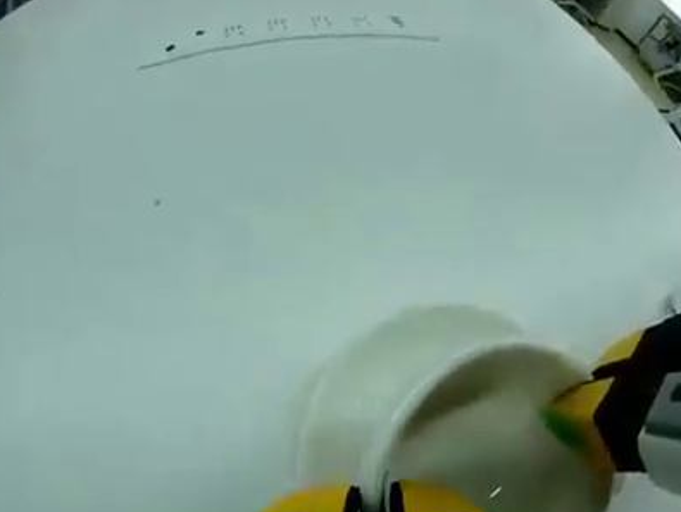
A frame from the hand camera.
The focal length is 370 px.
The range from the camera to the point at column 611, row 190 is 10.9 inches.
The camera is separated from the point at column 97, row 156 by 8.7 inches.
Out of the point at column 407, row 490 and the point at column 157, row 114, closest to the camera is the point at column 407, row 490.
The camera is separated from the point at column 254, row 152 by 9.1 inches.
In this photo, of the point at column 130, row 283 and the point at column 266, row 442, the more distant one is the point at column 130, row 283.
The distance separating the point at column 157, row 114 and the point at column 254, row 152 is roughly 3.7 inches.
